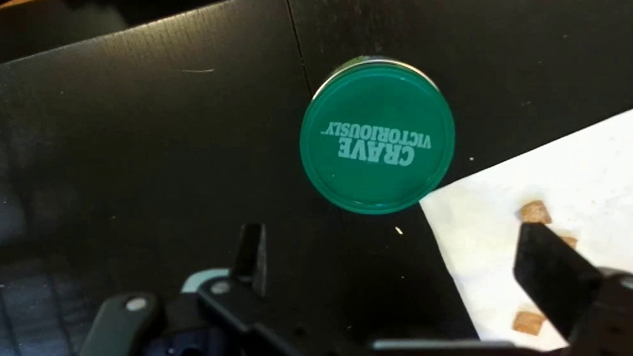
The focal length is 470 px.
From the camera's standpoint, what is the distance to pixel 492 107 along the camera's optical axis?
331mm

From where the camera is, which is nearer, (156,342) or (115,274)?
(156,342)

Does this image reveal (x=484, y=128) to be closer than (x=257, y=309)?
No

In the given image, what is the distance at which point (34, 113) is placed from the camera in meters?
0.361

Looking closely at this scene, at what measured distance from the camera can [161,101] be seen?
0.350m

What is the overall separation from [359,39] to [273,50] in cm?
6.0

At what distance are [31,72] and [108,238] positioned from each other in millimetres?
142

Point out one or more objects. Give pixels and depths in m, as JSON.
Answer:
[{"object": "lid", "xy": [376, 137], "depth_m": 0.270}]

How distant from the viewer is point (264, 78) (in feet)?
1.110

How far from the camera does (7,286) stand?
0.411 m

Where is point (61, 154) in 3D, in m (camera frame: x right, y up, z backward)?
(-0.204, 0.019, -0.370)

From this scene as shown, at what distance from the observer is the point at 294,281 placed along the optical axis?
387 mm

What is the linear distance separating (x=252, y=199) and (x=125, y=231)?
112mm

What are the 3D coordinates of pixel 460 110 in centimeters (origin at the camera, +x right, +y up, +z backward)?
(10.1, 4.7, -33.3)

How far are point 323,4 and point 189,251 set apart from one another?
0.723ft

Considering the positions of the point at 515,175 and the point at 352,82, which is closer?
the point at 352,82

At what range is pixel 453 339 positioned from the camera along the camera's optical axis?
39.2cm

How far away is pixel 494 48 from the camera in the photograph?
31.8 cm
